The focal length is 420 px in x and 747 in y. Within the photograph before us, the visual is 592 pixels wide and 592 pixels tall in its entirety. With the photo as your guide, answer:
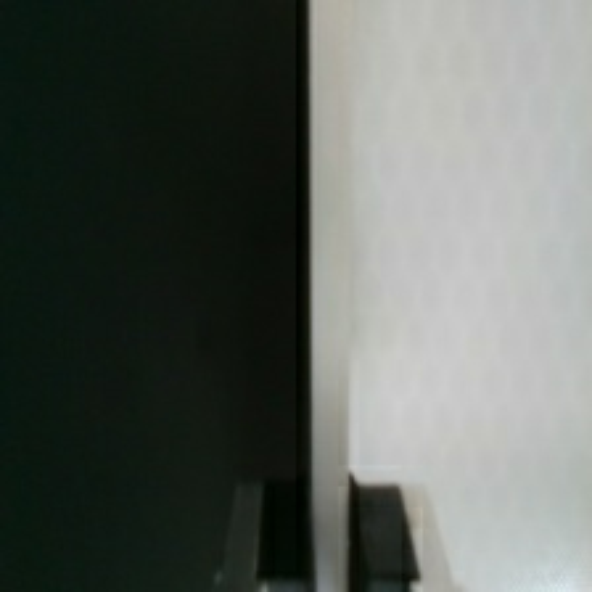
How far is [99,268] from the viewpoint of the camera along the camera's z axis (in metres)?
0.11

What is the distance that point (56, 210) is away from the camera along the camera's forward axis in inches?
4.35

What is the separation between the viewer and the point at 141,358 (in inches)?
4.50

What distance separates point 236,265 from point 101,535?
0.06 meters

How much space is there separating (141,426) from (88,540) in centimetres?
2.8

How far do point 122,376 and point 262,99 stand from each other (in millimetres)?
58

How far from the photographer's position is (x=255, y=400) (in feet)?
0.37

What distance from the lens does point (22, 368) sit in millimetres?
118

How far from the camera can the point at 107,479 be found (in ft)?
0.40

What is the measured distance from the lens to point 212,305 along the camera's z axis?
110 mm

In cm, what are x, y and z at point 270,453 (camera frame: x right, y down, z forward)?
(-0.8, 2.5, 11.5)

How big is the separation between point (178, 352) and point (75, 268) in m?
0.03

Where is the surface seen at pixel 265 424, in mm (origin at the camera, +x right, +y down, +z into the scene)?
(-9, 20, 114)

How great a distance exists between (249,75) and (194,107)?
1.5cm

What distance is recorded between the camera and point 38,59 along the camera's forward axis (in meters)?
0.10

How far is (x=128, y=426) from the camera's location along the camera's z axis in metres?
0.12

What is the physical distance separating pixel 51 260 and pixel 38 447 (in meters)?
0.03

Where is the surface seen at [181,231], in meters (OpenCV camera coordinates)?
(-0.031, -0.009, 0.108)
